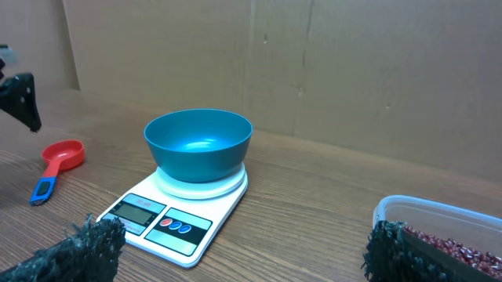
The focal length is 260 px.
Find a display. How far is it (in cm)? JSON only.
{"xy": [131, 212], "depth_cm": 34.0}
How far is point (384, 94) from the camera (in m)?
0.536
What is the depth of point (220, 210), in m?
0.349
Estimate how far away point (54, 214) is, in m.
0.356
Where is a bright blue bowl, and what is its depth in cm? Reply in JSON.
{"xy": [198, 137], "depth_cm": 47.8}
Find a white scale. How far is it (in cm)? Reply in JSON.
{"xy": [173, 211], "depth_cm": 34.2}
